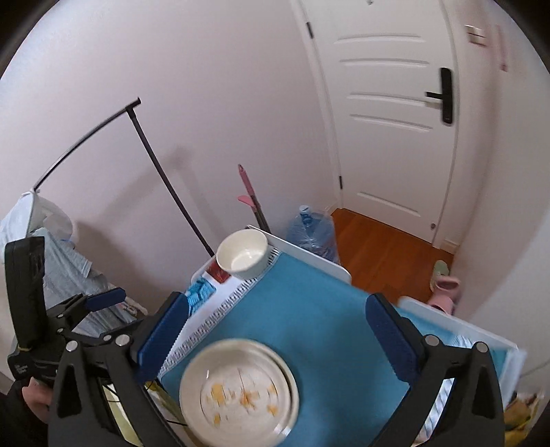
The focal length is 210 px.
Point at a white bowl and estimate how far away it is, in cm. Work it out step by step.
Location: (243, 252)
Edge pixels: (227, 271), (264, 234)
Size in the image = sqrt((264 - 227)**2 + (271 - 234)**2) = 52 px
Physical size ~ 10.0 cm
Depth = focal length * physical size / size in the image = 210 * 10.0 / 52 = 40.4 cm
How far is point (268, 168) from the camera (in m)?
0.88
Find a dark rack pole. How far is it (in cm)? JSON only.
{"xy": [129, 109], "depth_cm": 33.7}
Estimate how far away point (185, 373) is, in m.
0.24
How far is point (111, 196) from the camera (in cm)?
50.8
